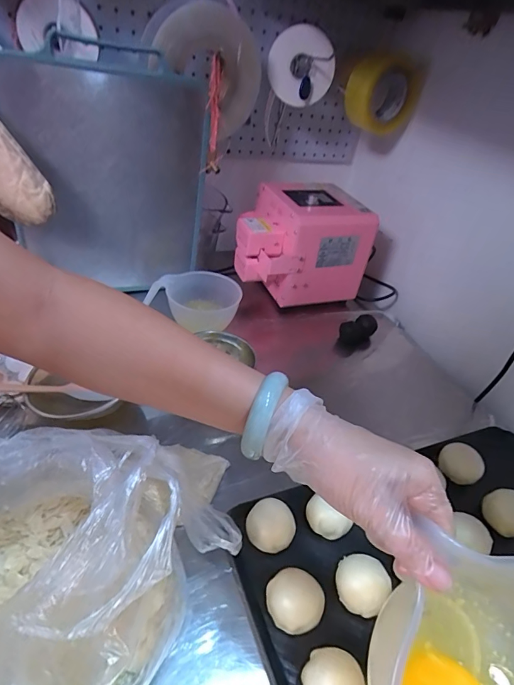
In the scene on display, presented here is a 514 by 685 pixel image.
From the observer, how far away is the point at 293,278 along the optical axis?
2.371 ft

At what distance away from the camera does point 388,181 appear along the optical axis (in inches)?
33.32

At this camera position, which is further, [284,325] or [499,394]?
[284,325]

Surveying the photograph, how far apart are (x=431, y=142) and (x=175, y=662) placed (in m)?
0.79

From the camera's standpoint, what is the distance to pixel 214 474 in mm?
464

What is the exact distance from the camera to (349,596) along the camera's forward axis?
0.37m

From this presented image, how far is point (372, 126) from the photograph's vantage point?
761mm

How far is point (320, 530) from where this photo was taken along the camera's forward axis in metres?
0.42

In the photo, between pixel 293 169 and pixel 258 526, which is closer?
pixel 258 526

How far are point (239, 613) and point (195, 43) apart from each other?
2.763ft

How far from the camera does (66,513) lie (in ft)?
1.16

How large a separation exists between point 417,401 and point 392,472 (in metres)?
0.44

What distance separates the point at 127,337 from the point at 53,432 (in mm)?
104

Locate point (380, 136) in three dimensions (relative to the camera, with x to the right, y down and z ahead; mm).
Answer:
(234, -391, 763)

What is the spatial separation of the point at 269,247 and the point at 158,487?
44.6 centimetres

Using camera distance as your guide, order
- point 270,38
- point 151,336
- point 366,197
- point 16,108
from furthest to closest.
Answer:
point 366,197 > point 270,38 > point 16,108 > point 151,336

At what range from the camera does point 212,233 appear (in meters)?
0.81

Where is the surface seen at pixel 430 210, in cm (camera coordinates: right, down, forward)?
(35.6, -27.2, 82.9)

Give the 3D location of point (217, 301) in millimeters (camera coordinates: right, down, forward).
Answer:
(-70, -72, 704)

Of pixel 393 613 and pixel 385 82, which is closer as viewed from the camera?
pixel 393 613

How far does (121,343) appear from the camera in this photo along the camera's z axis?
0.922 feet

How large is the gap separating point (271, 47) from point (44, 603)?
875 mm

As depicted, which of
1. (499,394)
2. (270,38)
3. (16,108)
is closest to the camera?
(16,108)
